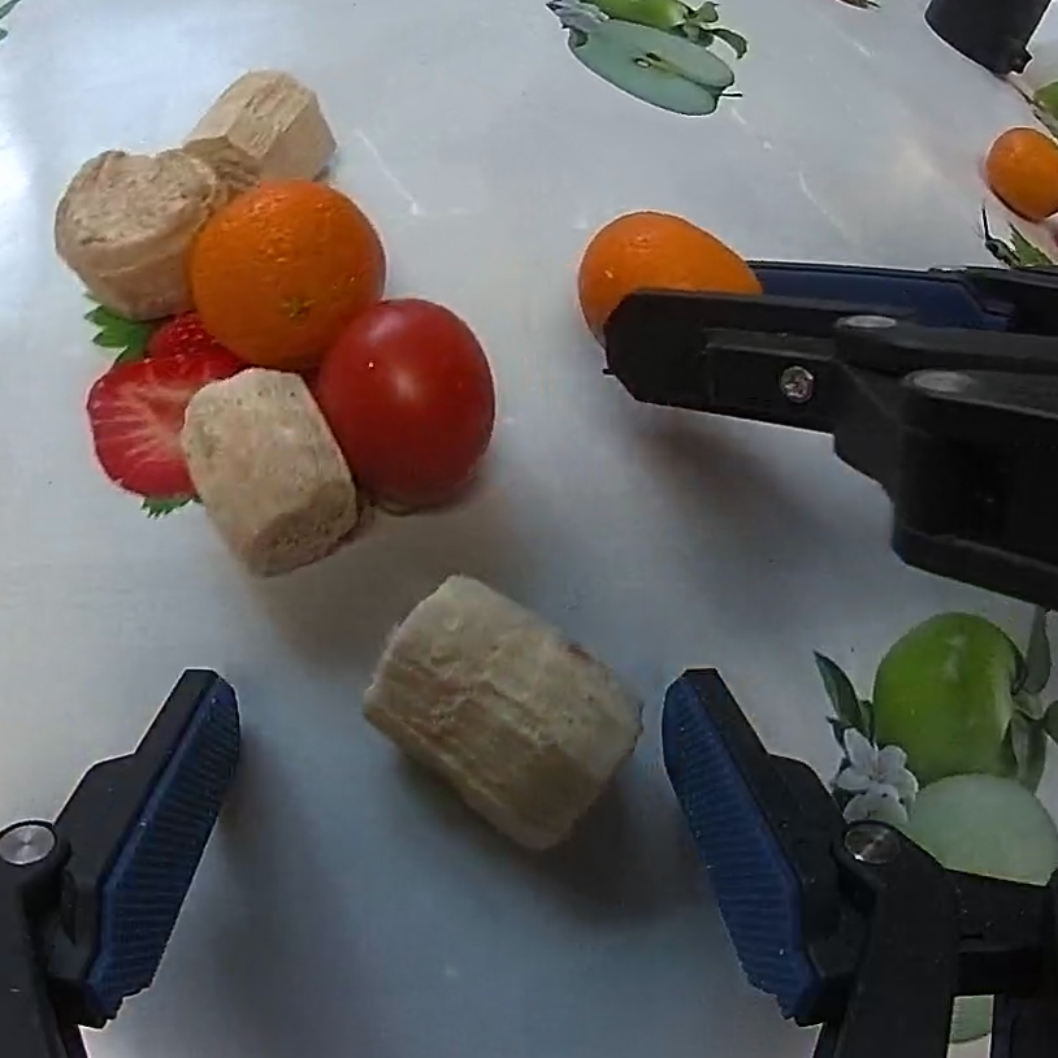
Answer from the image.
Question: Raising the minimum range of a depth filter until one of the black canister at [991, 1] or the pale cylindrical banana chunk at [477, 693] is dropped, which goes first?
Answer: the pale cylindrical banana chunk

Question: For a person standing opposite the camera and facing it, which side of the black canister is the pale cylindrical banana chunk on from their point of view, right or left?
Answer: right

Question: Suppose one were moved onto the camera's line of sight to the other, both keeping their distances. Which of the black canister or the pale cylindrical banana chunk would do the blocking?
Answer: the pale cylindrical banana chunk

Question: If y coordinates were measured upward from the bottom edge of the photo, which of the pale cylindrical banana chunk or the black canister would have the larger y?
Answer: the black canister

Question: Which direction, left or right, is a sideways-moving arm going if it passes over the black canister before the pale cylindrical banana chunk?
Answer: left

